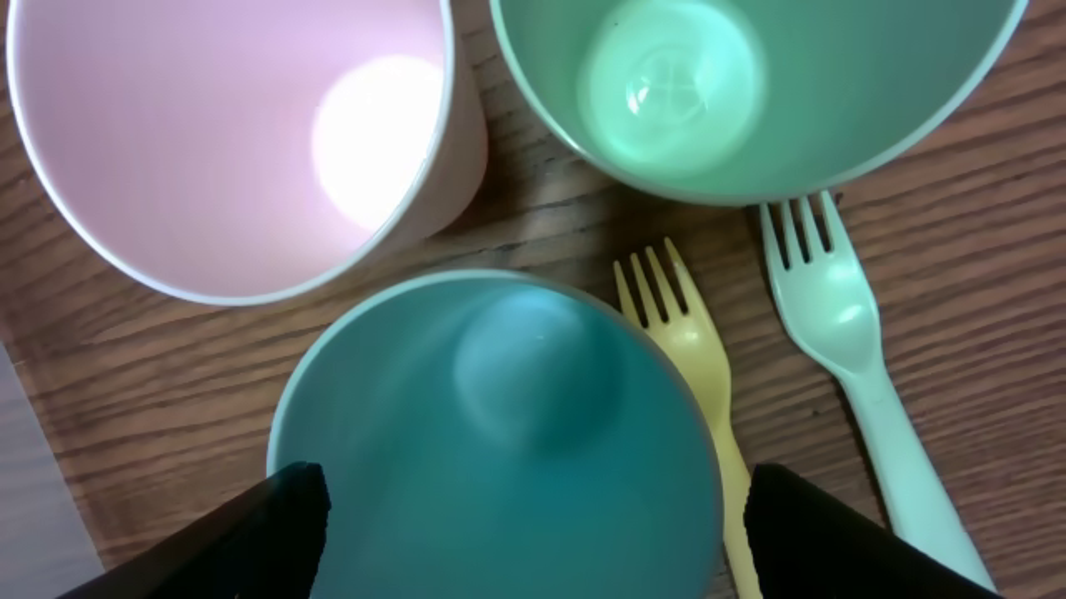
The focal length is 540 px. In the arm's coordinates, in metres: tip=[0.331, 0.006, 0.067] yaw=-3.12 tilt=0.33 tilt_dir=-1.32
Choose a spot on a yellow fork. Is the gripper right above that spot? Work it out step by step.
Yellow fork: pixel (697, 346)
Where the gripper would land: (546, 388)
Error right in the image ≈ 0.044 m
Error up in the image ≈ 0.013 m
Image right, in the arm's axes = (cos(yaw), sin(yaw)) = (cos(-3.12), sin(-3.12)) = (-1.000, -0.022)
Image up, in the arm's axes = (-sin(yaw), cos(yaw)) = (0.022, -1.000)
Move = error right × image right + error up × image up = 0.044 × (-1.000, -0.022) + 0.013 × (0.022, -1.000) = (-0.044, -0.014) m
New position = tip + move = (0.331, 0.006) + (-0.044, -0.014) = (0.287, -0.008) m
Length of the move = √((-0.044)² + (-0.014)²) = 0.046 m
Lined up (within 0.02 m)? 0.046 ≥ 0.02, so no
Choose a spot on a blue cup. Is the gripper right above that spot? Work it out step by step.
Blue cup: pixel (498, 441)
Where the gripper would land: (546, 388)
Error right in the image ≈ -0.014 m
Error up in the image ≈ -0.016 m
Image right, in the arm's axes = (cos(yaw), sin(yaw)) = (cos(-3.12), sin(-3.12)) = (-1.000, -0.022)
Image up, in the arm's axes = (-sin(yaw), cos(yaw)) = (0.022, -1.000)
Move = error right × image right + error up × image up = -0.014 × (-1.000, -0.022) + (-0.016) × (0.022, -1.000) = (0.014, 0.016) m
New position = tip + move = (0.331, 0.006) + (0.014, 0.016) = (0.345, 0.022) m
Length of the move = √(0.014² + 0.016²) = 0.021 m
Lined up (within 0.02 m)? 0.021 ≥ 0.02, so no
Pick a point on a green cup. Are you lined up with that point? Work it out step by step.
Green cup: pixel (752, 84)
Where the gripper would land: (546, 388)
Error right in the image ≈ 0.057 m
Error up in the image ≈ 0.090 m
Image right, in the arm's axes = (cos(yaw), sin(yaw)) = (cos(-3.12), sin(-3.12)) = (-1.000, -0.022)
Image up, in the arm's axes = (-sin(yaw), cos(yaw)) = (0.022, -1.000)
Move = error right × image right + error up × image up = 0.057 × (-1.000, -0.022) + 0.090 × (0.022, -1.000) = (-0.055, -0.091) m
New position = tip + move = (0.331, 0.006) + (-0.055, -0.091) = (0.276, -0.085) m
Length of the move = √((-0.055)² + (-0.091)²) = 0.106 m
Lined up (within 0.02 m)? 0.106 ≥ 0.02, so no
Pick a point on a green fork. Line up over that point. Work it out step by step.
Green fork: pixel (841, 360)
Where the gripper would land: (546, 388)
Error right in the image ≈ 0.084 m
Error up in the image ≈ 0.011 m
Image right, in the arm's axes = (cos(yaw), sin(yaw)) = (cos(-3.12), sin(-3.12)) = (-1.000, -0.022)
Image up, in the arm's axes = (-sin(yaw), cos(yaw)) = (0.022, -1.000)
Move = error right × image right + error up × image up = 0.084 × (-1.000, -0.022) + 0.011 × (0.022, -1.000) = (-0.084, -0.013) m
New position = tip + move = (0.331, 0.006) + (-0.084, -0.013) = (0.247, -0.007) m
Length of the move = √((-0.084)² + (-0.013)²) = 0.085 m
Already lined up (within 0.02 m)? 0.085 ≥ 0.02, so no
